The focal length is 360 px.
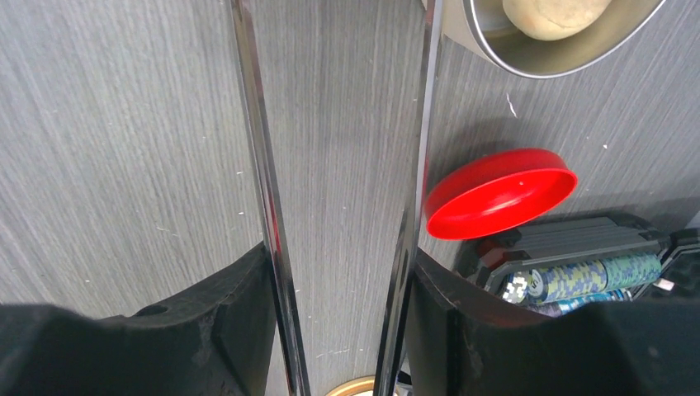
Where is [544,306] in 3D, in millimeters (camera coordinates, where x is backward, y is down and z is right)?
(-341, 100, 191)

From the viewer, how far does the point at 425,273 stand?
0.331 ft

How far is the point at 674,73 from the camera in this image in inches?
11.28

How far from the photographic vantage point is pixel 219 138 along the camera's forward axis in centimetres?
22.2

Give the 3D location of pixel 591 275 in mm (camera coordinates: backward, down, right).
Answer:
(-326, 68, 227)

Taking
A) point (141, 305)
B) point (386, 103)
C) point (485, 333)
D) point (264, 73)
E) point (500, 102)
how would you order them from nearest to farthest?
point (485, 333) < point (264, 73) < point (386, 103) < point (500, 102) < point (141, 305)

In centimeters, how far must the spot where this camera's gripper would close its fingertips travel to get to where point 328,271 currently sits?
17.9

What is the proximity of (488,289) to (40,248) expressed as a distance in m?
0.341

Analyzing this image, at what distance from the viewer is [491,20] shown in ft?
0.694

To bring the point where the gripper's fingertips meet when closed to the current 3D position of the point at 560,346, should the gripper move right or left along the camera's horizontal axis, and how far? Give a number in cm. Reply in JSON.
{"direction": "right", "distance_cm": 2.7}

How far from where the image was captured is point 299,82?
0.214 metres

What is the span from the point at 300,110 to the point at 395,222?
0.435ft

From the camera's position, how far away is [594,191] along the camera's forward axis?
35.4 centimetres

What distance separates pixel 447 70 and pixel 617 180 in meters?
0.243

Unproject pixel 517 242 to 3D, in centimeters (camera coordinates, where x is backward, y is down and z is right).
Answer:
(-32.1, 3.7, 15.5)

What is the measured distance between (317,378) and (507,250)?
0.279m

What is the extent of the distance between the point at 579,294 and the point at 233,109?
33.8cm

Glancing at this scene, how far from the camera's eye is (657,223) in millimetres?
423

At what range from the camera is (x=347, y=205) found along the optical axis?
0.925 feet

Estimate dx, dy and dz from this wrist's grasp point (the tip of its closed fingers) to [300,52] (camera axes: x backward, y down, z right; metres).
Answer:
(-0.054, -0.104, -0.023)

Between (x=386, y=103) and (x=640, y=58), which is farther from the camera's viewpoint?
(x=640, y=58)

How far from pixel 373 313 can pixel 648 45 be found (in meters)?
0.329

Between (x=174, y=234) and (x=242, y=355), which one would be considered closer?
(x=242, y=355)

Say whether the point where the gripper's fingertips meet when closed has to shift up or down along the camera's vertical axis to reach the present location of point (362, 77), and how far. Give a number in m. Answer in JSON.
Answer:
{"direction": "up", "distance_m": 0.096}

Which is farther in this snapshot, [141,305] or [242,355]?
[141,305]

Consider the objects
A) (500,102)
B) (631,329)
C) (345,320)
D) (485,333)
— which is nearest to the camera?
(631,329)

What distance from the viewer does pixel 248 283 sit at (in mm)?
95
